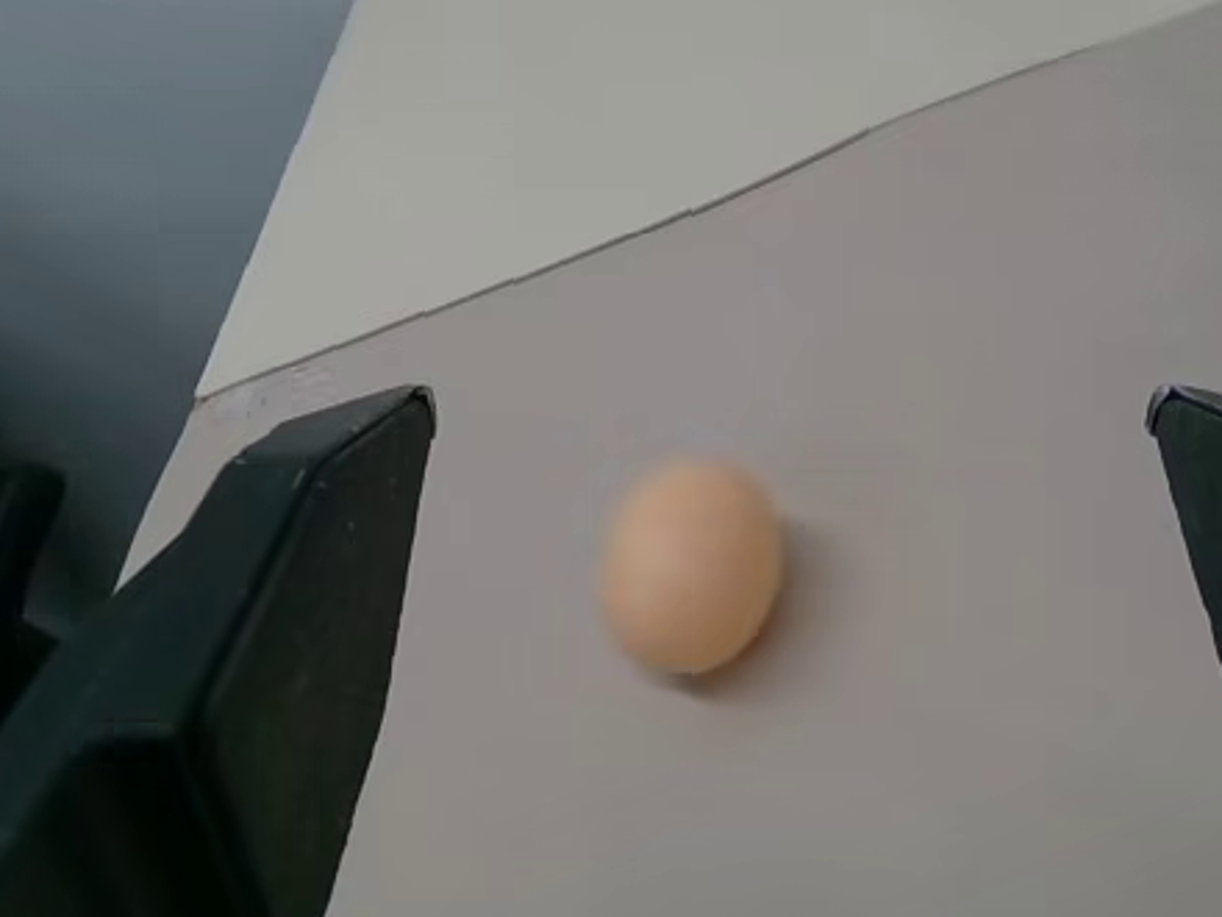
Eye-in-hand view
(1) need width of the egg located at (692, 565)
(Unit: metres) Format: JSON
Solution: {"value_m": 0.047}
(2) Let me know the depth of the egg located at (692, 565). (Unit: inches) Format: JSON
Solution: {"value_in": 9.1}
